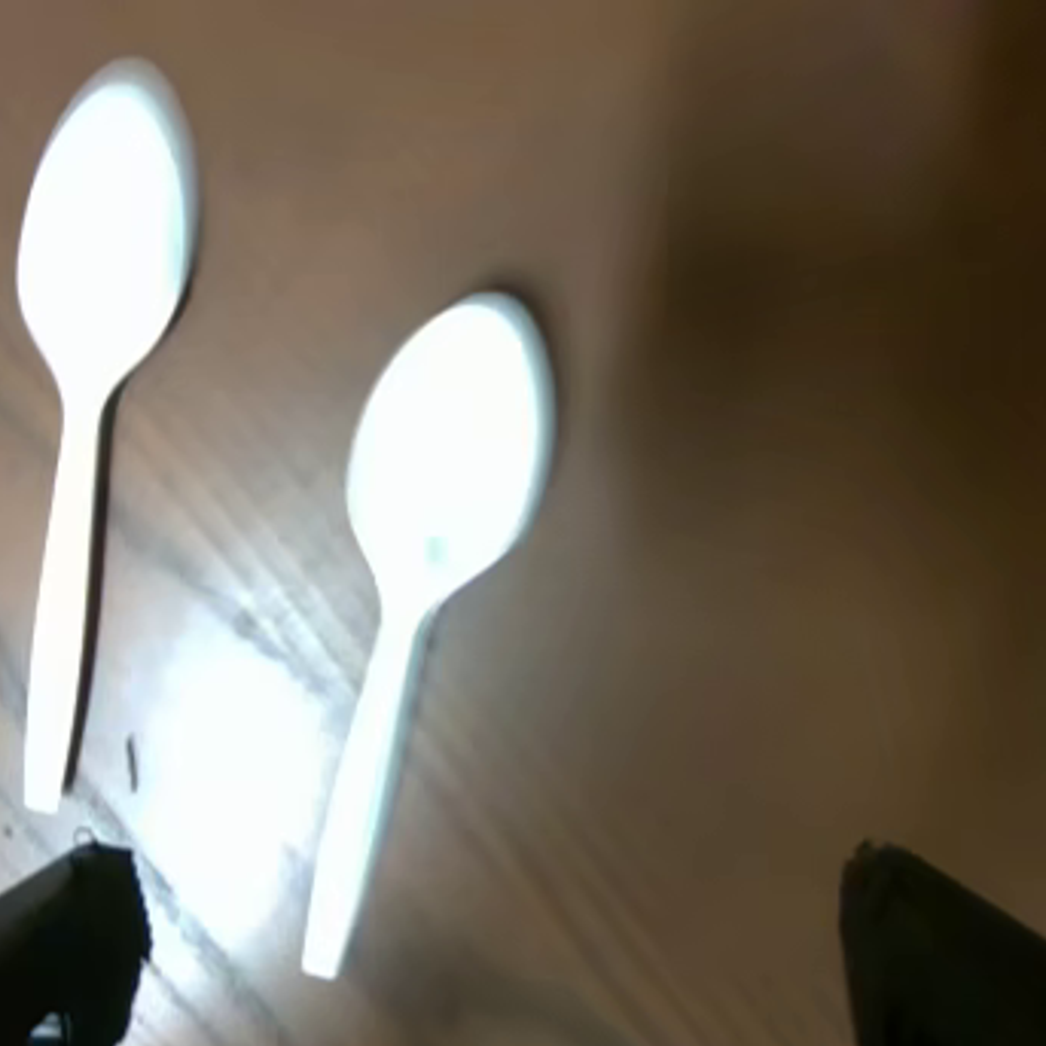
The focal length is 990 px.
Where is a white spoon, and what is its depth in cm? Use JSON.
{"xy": [455, 428], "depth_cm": 21.2}
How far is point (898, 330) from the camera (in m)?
0.211
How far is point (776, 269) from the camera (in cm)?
21.1
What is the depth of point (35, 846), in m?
0.251
